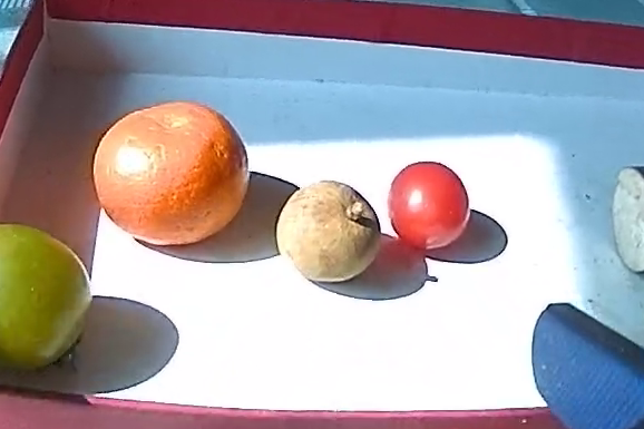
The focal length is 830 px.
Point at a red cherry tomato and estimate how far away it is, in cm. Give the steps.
Location: (428, 202)
Edges: (417, 162), (439, 248)
Apparent size = sqrt((439 - 417)^2 + (248 - 162)^2) = 89 px
Physical size ≈ 2.6 cm
Distance from the camera = focal length * physical size / apparent size = 830 * 2.6 / 89 = 24.2 cm
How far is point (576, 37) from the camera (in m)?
0.328
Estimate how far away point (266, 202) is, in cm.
25.8
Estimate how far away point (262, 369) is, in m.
0.203
